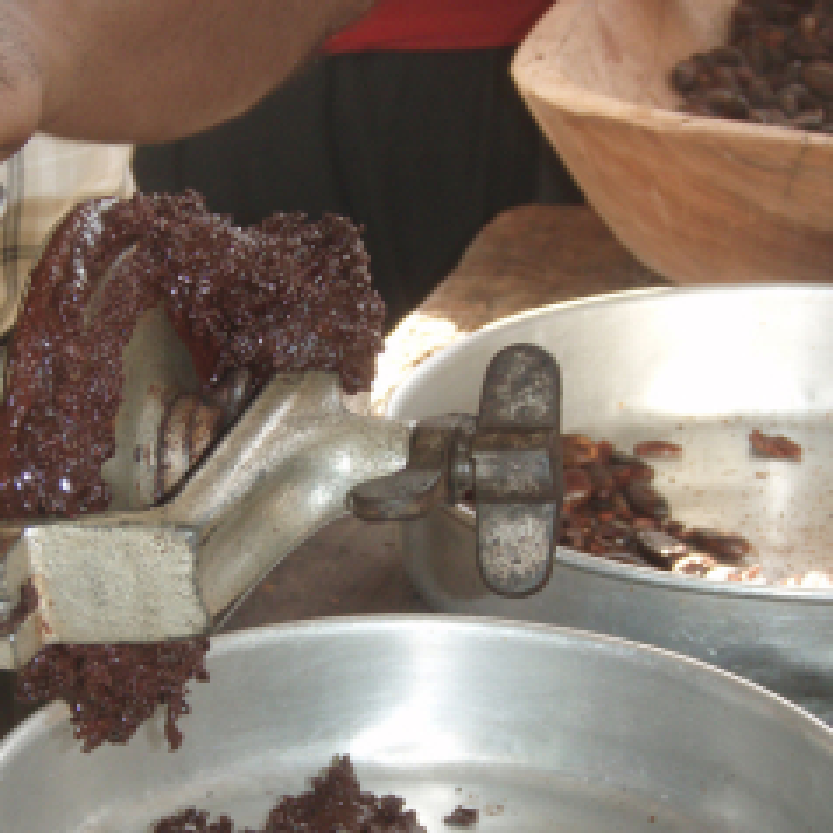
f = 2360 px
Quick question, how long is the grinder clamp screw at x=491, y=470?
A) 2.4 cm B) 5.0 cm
B
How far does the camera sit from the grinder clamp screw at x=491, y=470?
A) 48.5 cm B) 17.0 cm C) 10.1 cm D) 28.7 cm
A
